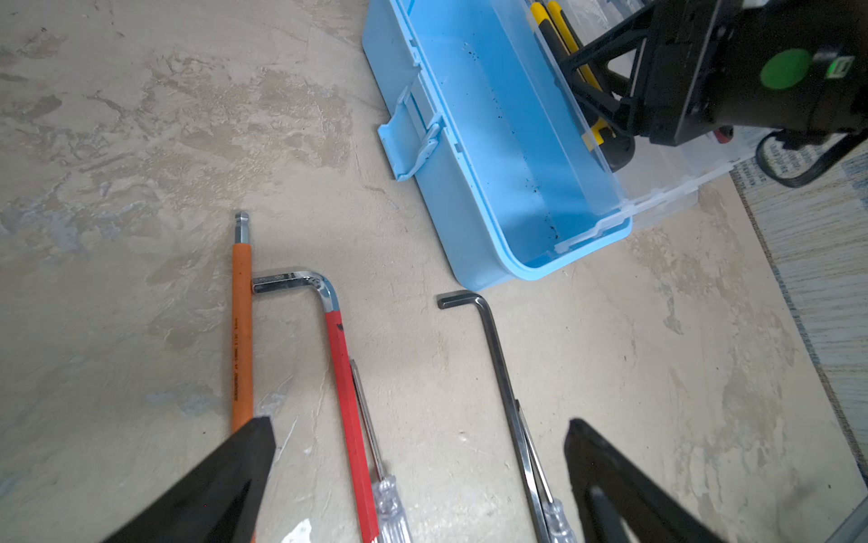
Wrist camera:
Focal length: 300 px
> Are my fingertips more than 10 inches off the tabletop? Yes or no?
no
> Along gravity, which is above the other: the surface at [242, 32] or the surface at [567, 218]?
The surface at [567, 218] is higher.
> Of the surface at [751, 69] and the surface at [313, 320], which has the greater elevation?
It's the surface at [751, 69].
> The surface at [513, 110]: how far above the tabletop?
Its height is 0.7 inches.
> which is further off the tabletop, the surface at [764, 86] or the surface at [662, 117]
It's the surface at [764, 86].
